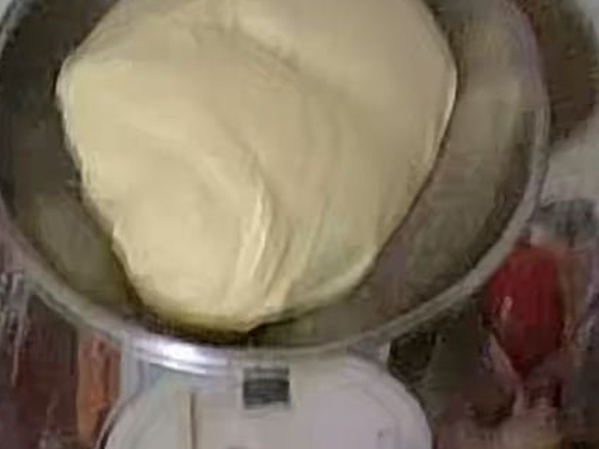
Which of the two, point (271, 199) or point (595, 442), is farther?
point (595, 442)

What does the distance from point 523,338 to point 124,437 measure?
348 millimetres

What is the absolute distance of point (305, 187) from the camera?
1.531 feet

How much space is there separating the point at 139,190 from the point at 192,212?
0.03m

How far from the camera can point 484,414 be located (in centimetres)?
81.8

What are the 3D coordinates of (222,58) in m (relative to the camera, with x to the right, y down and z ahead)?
(-0.033, -0.069, 0.477)

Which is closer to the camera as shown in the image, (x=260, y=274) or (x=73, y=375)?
(x=260, y=274)

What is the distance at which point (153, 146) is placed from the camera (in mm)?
466

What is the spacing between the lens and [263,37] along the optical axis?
0.49 metres

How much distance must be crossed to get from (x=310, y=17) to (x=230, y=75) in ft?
0.16

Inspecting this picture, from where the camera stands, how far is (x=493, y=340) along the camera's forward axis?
824 mm

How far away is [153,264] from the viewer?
48.8 centimetres

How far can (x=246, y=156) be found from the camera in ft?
1.51

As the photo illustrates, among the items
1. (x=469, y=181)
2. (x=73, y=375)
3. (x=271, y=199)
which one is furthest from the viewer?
(x=73, y=375)

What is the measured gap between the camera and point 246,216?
46.0 cm

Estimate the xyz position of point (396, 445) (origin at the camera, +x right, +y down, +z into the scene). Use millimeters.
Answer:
(53, 122, 611)

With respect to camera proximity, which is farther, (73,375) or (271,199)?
(73,375)

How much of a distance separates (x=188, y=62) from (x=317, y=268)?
102 mm

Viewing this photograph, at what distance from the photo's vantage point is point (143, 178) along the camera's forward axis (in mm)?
476

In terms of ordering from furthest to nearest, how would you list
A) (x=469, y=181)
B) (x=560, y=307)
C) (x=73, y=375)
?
(x=560, y=307)
(x=73, y=375)
(x=469, y=181)

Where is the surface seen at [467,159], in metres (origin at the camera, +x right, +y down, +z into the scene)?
(0.078, -0.030, 0.533)

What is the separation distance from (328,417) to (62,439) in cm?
22.0

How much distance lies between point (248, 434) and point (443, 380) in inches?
10.25
